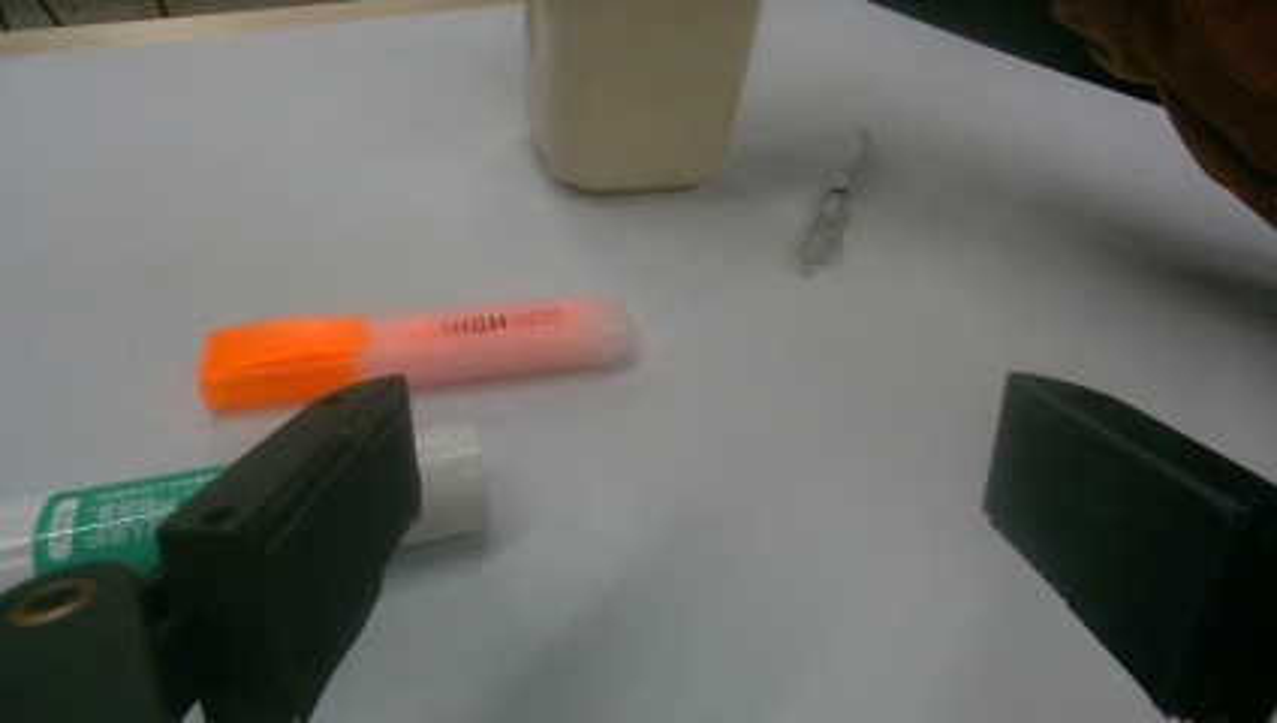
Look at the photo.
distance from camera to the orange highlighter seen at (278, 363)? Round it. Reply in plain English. The depth of the orange highlighter seen at (278, 363) is 18 centimetres.
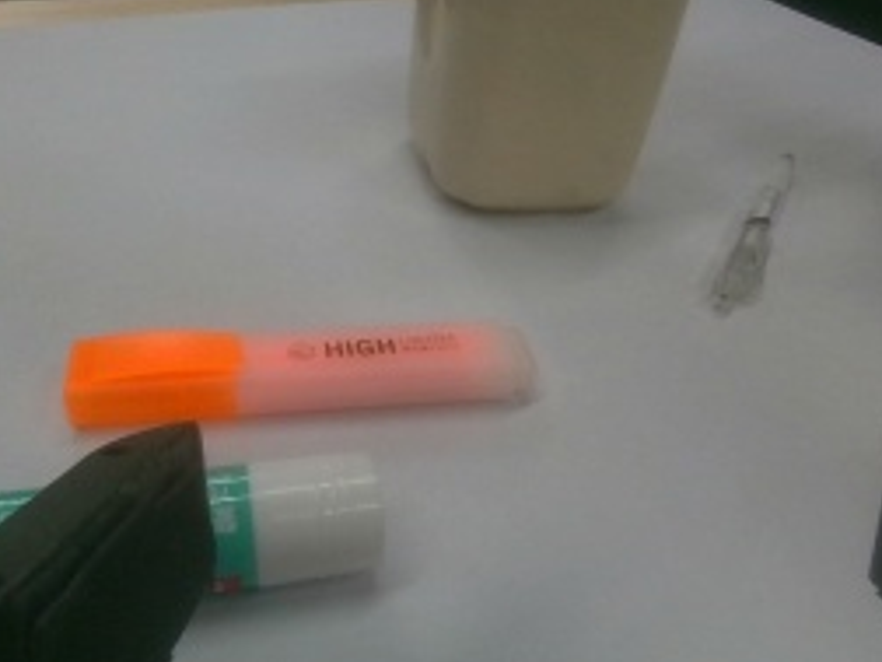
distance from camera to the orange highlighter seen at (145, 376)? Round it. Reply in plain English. The depth of the orange highlighter seen at (145, 376) is 19 centimetres.
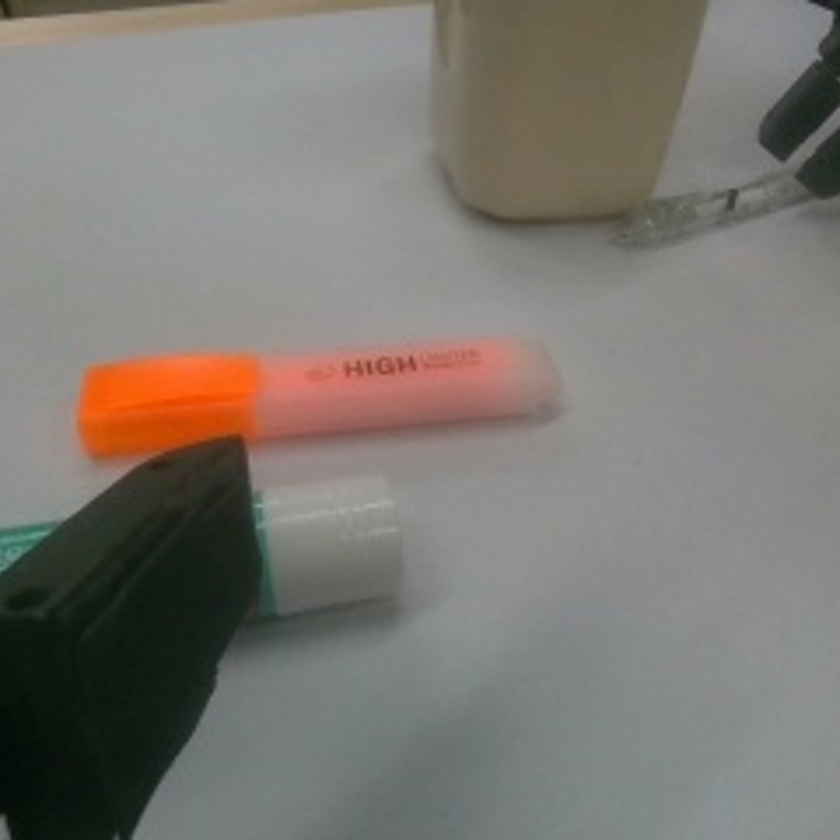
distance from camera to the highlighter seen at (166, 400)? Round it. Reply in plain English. The depth of the highlighter seen at (166, 400) is 18 centimetres.
